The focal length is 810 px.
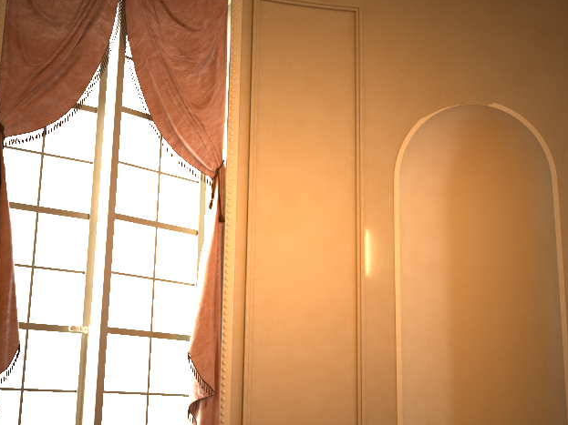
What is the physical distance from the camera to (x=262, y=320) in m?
4.50

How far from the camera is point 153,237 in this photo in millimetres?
4537

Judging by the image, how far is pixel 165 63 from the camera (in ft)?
15.3

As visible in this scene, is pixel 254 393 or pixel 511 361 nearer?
pixel 254 393

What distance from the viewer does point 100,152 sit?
4.51 metres

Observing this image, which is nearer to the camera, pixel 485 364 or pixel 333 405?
pixel 333 405

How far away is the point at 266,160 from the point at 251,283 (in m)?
0.74

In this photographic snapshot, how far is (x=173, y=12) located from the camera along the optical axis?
4.73 metres

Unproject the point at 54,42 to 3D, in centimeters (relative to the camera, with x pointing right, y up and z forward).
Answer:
(-120, 89, 423)

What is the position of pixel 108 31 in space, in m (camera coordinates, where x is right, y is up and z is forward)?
(-0.97, 1.00, 4.49)

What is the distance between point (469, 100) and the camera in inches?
197

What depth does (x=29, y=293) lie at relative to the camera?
4.15 meters

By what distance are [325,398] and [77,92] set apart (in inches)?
84.7

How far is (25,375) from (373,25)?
2932 millimetres

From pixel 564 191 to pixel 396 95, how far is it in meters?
1.15

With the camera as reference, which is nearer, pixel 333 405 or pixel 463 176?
pixel 333 405

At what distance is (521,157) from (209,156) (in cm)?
198

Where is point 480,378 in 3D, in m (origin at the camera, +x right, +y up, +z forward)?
(1.22, -1.03, 5.00)

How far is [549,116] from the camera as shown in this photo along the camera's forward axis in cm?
490

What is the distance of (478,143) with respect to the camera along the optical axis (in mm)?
5241

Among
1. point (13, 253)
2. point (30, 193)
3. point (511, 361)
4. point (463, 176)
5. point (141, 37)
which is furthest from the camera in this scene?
point (463, 176)

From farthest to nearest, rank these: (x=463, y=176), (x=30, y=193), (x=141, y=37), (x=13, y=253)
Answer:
(x=463, y=176) → (x=141, y=37) → (x=30, y=193) → (x=13, y=253)

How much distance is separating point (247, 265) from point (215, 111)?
0.92 metres
